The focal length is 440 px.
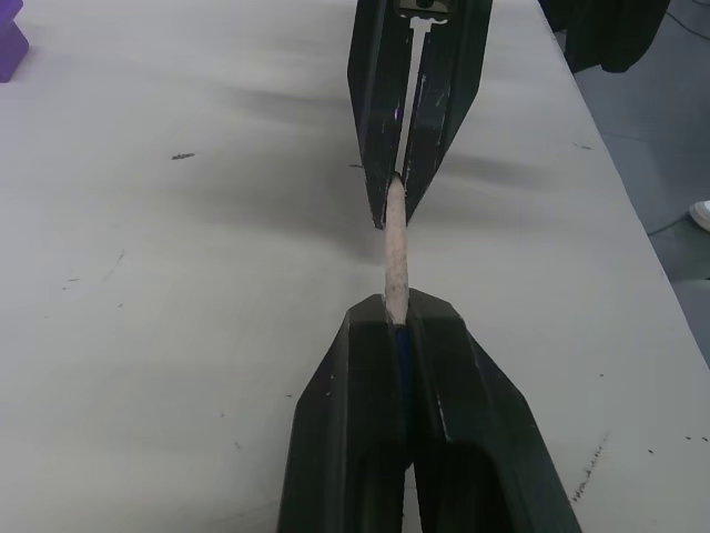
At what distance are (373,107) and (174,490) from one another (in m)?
0.100

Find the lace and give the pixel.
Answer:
[397, 252]

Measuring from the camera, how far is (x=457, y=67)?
0.108 metres

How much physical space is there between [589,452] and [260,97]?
162 millimetres

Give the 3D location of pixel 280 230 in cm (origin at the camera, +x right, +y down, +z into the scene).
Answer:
(-2.3, -1.0, 13.2)

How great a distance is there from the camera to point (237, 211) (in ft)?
0.448

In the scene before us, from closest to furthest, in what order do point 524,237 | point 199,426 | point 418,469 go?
point 418,469 < point 199,426 < point 524,237

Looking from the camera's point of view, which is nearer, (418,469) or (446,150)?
(418,469)

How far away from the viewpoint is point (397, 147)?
11.6 cm

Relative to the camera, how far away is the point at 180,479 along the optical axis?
91 mm

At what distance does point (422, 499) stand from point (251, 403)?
0.050m

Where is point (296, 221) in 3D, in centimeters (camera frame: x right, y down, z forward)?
(-1.8, -1.3, 13.4)

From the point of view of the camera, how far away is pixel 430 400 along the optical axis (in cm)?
6.3

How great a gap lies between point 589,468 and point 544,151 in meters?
0.118

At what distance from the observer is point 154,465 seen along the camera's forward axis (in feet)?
0.304

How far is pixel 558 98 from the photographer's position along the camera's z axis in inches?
7.78

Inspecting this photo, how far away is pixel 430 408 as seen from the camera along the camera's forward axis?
0.205ft

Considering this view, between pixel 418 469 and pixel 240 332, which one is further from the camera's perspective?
pixel 240 332
